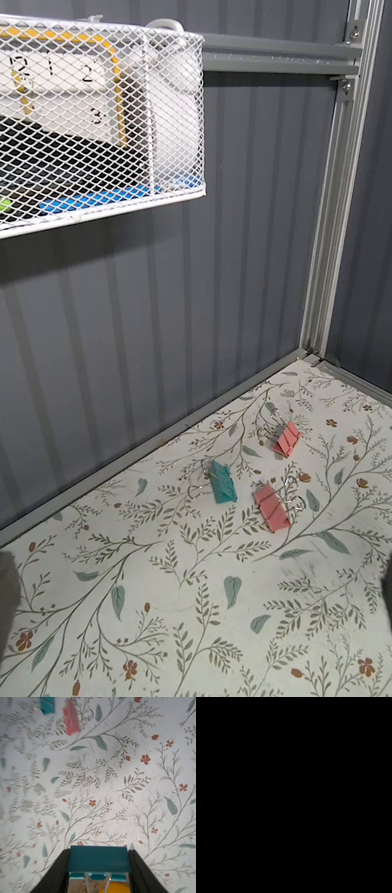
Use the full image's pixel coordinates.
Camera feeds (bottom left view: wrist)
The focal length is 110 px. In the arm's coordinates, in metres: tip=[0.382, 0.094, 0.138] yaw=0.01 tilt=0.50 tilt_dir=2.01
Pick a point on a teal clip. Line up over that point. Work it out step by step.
Teal clip: pixel (98, 860)
Going straight down, the gripper lands at: (101, 855)
Gap right in the picture ≈ 0.000 m
Gap up in the picture ≈ 0.002 m
Picture right, in the arm's axes = (cos(yaw), sin(yaw)) = (cos(0.01), sin(0.01)) = (1.000, 0.010)
Picture up, in the arm's axes = (-sin(yaw), cos(yaw)) = (-0.010, 1.000)
Move = gap right * picture right + gap up * picture up = 0.000 * (1.000, 0.010) + 0.002 * (-0.010, 1.000) = (0.000, 0.002) m
Goal = tip + move = (0.382, 0.094) + (0.000, 0.002) = (0.382, 0.096) m
Length of the move = sqrt(0.000^2 + 0.002^2) = 0.002 m
Lined up before the move (within 0.02 m)? 0.002 < 0.02, so yes
